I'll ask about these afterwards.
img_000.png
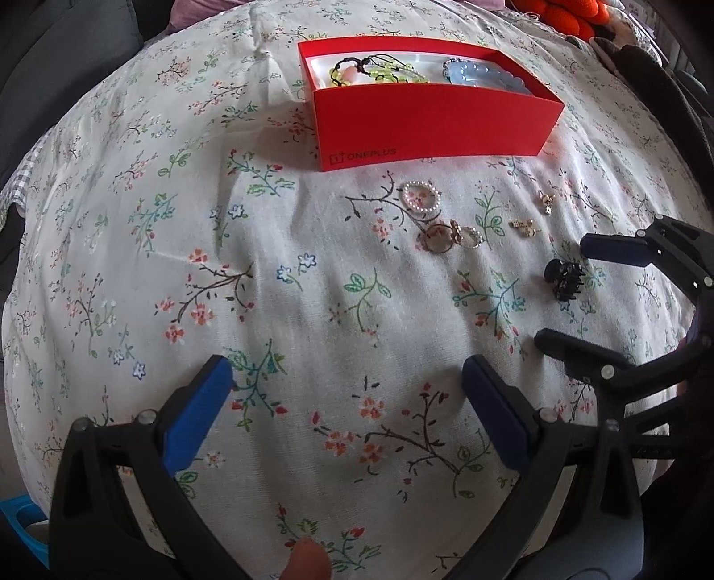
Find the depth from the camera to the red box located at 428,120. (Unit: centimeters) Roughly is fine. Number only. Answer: 13
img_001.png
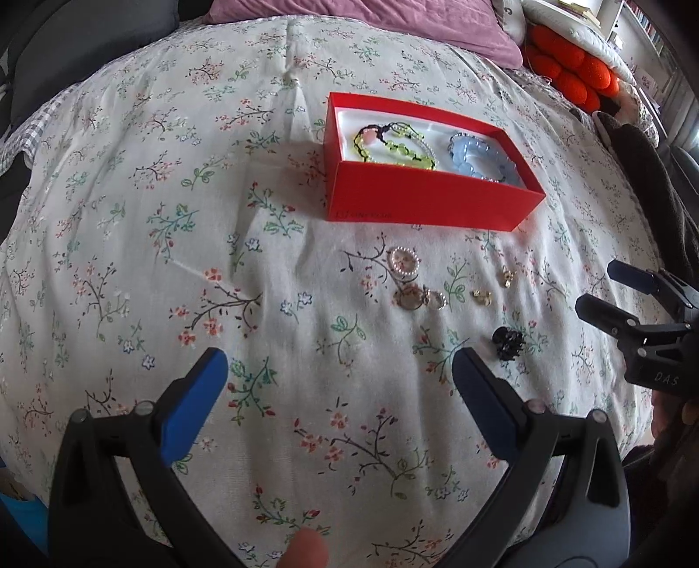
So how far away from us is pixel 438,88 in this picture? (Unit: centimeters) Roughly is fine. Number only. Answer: 30
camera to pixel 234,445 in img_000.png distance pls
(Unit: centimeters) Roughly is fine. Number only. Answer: 10
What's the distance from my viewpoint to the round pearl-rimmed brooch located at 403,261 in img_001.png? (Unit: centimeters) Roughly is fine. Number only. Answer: 18
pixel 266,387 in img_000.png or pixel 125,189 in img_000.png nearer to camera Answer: pixel 266,387 in img_000.png
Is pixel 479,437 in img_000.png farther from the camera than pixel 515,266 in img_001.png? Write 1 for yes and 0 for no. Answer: 0
